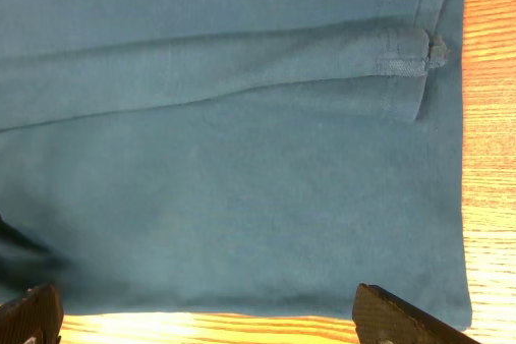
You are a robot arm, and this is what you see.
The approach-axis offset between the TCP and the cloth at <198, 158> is 19.2 centimeters.
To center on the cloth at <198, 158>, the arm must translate left.
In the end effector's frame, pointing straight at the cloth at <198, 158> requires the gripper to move down.
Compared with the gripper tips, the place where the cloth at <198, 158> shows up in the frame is higher.
